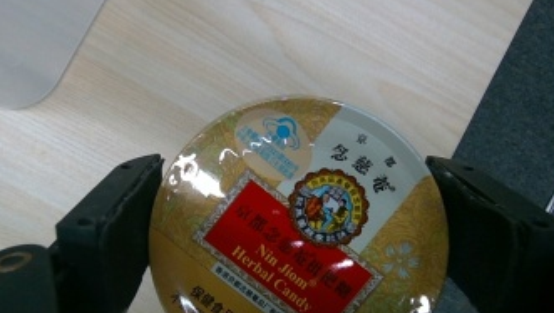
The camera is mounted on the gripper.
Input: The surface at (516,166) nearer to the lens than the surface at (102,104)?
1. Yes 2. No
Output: 2
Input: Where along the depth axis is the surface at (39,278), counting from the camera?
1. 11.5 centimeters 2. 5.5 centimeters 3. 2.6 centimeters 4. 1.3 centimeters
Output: 2
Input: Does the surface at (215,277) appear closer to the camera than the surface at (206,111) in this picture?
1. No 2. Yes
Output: 2
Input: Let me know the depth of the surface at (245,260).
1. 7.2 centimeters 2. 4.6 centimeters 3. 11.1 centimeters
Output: 1
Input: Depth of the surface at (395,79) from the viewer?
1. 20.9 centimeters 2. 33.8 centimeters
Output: 1
